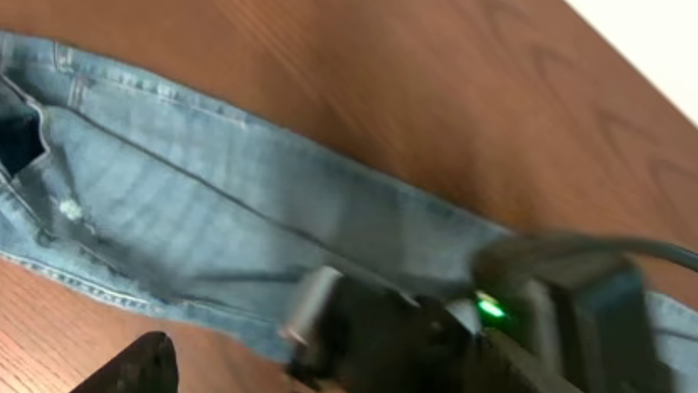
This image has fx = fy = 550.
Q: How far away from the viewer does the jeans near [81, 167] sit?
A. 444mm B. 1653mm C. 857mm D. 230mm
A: A
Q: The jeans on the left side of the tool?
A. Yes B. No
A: A
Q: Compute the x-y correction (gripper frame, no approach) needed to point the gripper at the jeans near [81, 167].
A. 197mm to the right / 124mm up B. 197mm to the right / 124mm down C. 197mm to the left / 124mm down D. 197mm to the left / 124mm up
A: C
